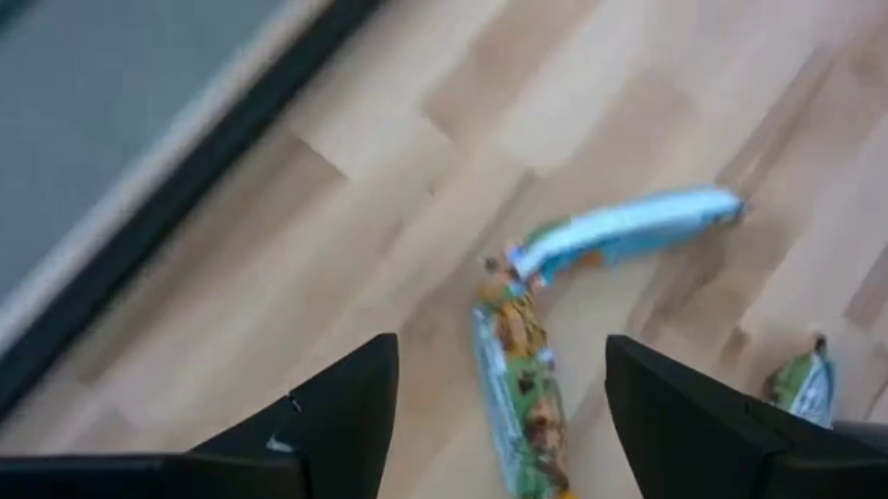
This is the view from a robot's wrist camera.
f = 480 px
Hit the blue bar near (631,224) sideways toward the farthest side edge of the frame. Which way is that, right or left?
left
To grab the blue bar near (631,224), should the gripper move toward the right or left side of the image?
right
